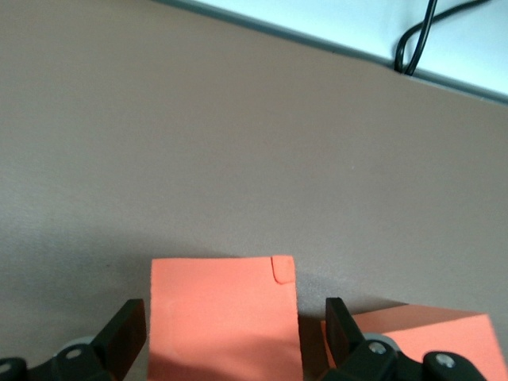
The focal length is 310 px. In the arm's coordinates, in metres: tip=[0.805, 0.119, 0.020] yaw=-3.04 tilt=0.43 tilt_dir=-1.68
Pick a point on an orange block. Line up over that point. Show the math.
Orange block: at (225, 317)
Going straight down, the gripper lands at: (235, 303)
Error right in the image ~ -0.005 m
Error up in the image ~ -0.004 m
Image right, in the arm's axes = (cos(yaw), sin(yaw)) = (cos(-3.04), sin(-3.04)) = (-0.995, -0.101)
Image up, in the arm's axes = (-sin(yaw), cos(yaw)) = (0.101, -0.995)
Move = error right * image right + error up * image up = -0.005 * (-0.995, -0.101) + (-0.004) * (0.101, -0.995) = (0.005, 0.004) m
Goal = tip + move = (0.805, 0.119) + (0.005, 0.004) = (0.810, 0.123) m
Length of the move = sqrt(0.005**2 + 0.004**2) = 0.006 m
Already lined up (within 0.02 m)? 0.006 < 0.02, so yes
